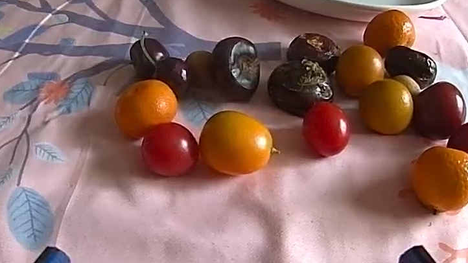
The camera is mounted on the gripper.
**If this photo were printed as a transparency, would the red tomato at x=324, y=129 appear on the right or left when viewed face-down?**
left

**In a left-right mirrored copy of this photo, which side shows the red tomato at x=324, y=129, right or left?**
left

